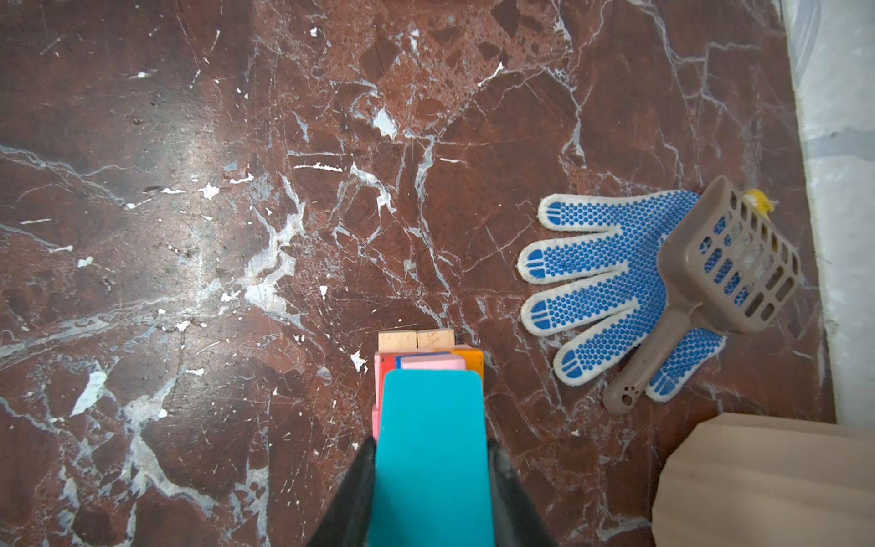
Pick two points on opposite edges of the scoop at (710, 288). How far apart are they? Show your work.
True size ~ 18.8 cm
Endpoints: (611, 413), (767, 219)
Apparent size = sqrt((767 - 611)**2 + (413 - 219)**2) = 249 px
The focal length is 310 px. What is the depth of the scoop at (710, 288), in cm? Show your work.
Distance = focal length * true size / apparent size = 310 * 18.8 / 249 = 23.4 cm
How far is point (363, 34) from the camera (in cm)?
22.5
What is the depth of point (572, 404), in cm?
22.8
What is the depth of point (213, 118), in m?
0.206
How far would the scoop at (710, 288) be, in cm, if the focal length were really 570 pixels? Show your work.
Distance = focal length * true size / apparent size = 570 * 18.8 / 249 = 43.0 cm
